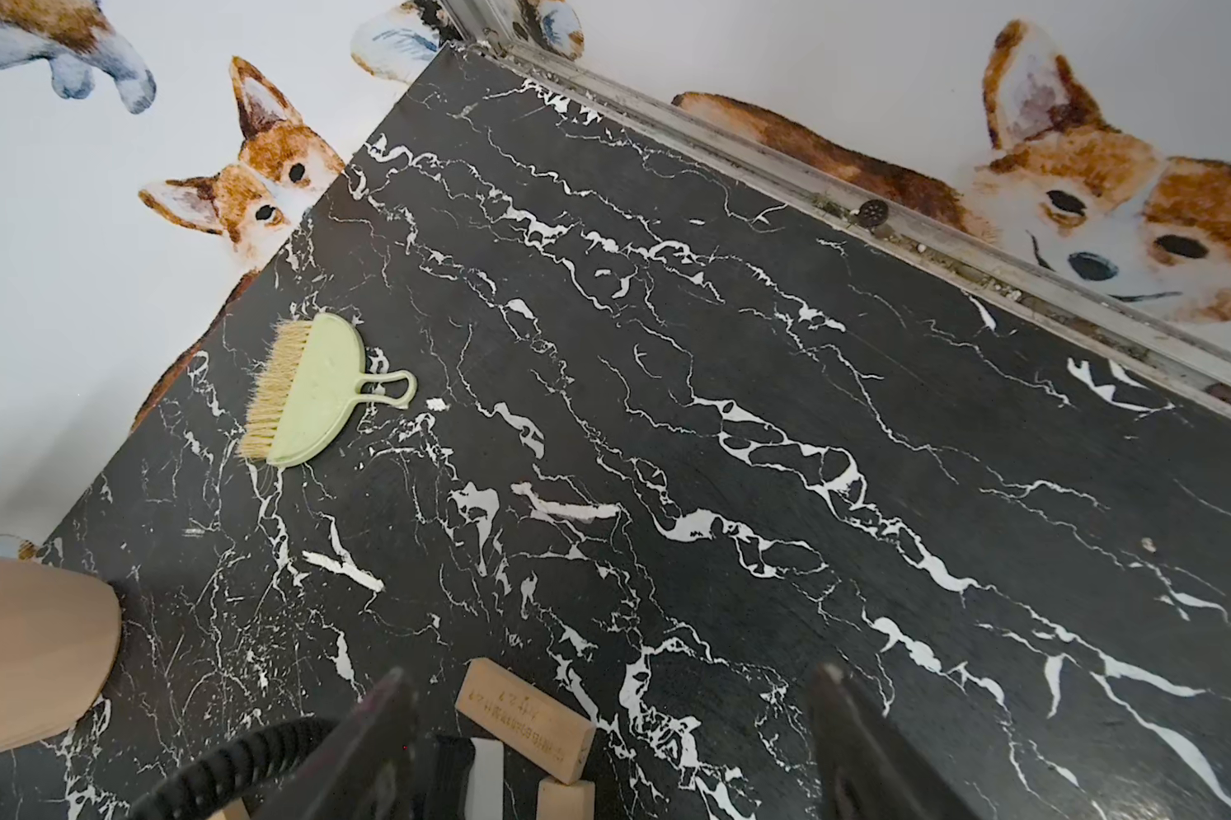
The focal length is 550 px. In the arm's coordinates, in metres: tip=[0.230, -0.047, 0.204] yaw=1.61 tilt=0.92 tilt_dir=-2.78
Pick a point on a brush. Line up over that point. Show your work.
Brush: at (312, 377)
Going straight down, the gripper lands at: (783, 654)
Error right in the picture ≈ -0.339 m
Error up in the picture ≈ 0.179 m
Picture right, in the arm's axes = (cos(yaw), sin(yaw)) = (cos(1.61), sin(1.61)) = (-0.039, 0.999)
Picture up, in the arm's axes = (-sin(yaw), cos(yaw)) = (-0.999, -0.039)
Move = error right · picture right + error up · picture up = -0.339 · (-0.039, 0.999) + 0.179 · (-0.999, -0.039) = (-0.166, -0.346) m
Goal = tip + move = (0.230, -0.047) + (-0.166, -0.346) = (0.064, -0.393) m
Length of the move = √((-0.166)² + (-0.346)²) = 0.384 m
Lined up before moving (within 0.02 m)? 0.384 ≥ 0.02, so no
